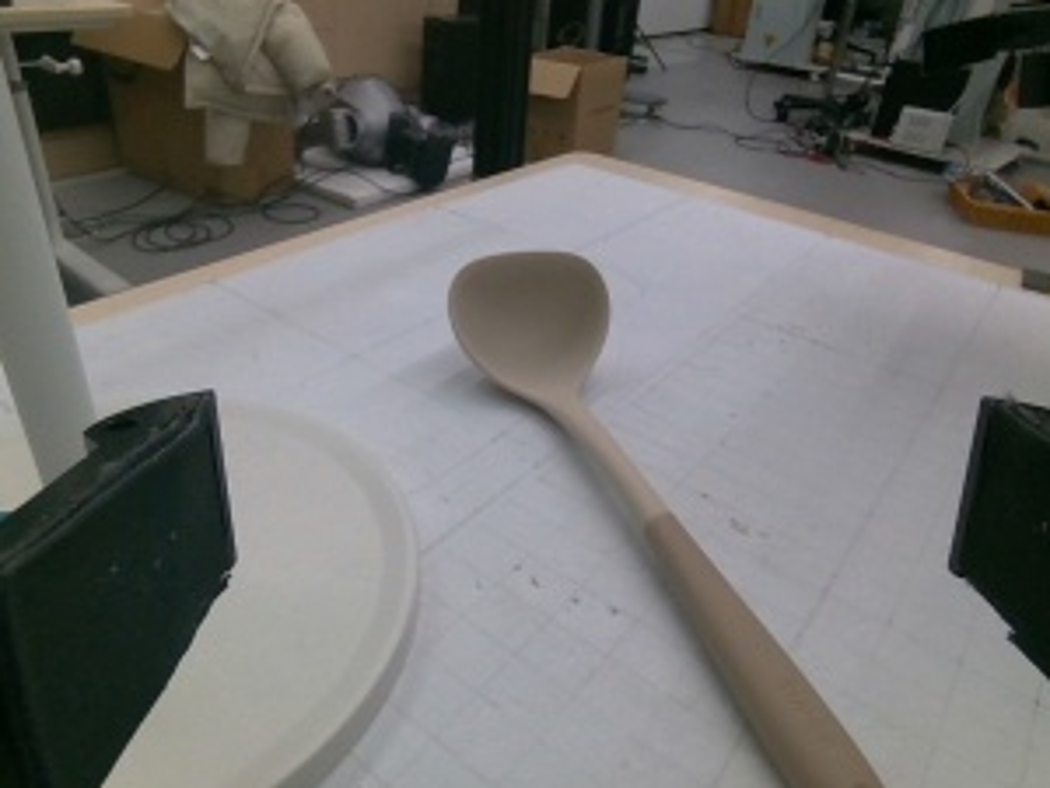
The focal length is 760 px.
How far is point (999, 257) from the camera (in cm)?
247.2
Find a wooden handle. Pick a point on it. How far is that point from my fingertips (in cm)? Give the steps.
Where the fingertips would meet: pixel (579, 432), depth ≈ 11.4 cm
Wooden handle: pixel (810, 747), depth ≈ 21.6 cm
Ahead = object depth - fingertip depth = 21.6 - 11.4 = 10.2 cm
Right of the fingertips ≈ 7.5 cm
Down from the fingertips ≈ 9.7 cm
Total distance = √(ahead² + right² + down²) = √(10.2² + 7.5² + 9.7²) = 15.9 cm
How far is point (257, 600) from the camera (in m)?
0.25
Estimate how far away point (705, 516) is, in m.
0.32
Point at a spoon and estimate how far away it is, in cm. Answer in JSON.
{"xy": [526, 299], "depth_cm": 38.7}
